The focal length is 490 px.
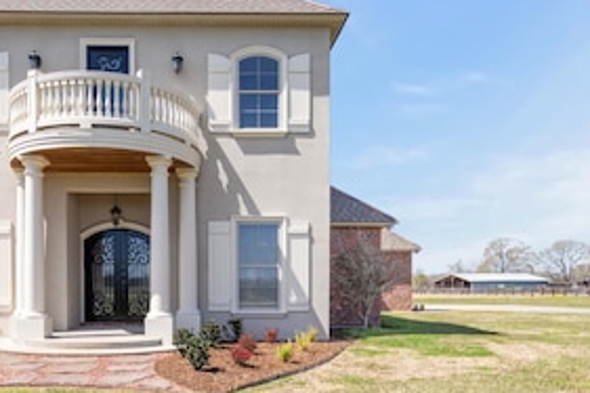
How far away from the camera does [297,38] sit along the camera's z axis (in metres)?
12.2

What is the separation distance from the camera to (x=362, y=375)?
25.8 feet

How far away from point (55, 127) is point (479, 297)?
139ft

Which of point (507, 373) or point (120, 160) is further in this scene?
point (120, 160)

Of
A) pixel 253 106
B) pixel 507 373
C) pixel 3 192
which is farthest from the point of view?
pixel 253 106

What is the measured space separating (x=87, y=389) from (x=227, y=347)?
12.0ft

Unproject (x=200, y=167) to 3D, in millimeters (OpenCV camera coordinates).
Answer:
(-2175, -594, 11068)

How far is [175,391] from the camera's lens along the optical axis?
6232 mm

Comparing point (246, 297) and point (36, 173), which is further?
point (246, 297)

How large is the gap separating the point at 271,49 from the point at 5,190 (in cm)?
671

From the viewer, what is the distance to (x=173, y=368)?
7.40m

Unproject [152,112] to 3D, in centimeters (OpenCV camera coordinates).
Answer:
(-285, -158, 976)

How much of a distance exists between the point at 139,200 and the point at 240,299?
347 cm

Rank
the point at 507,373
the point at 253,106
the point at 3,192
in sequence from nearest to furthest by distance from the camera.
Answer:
the point at 507,373, the point at 3,192, the point at 253,106

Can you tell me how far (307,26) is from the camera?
482 inches

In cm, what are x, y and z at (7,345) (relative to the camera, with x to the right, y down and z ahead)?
(-556, 283, 841)

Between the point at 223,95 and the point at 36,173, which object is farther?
the point at 223,95

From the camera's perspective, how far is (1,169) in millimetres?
10103

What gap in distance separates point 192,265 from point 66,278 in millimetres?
3122

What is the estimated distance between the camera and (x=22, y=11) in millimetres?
10555

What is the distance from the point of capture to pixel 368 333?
12.9m

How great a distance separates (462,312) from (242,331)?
17.2m

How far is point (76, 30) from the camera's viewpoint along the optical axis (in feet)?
36.4
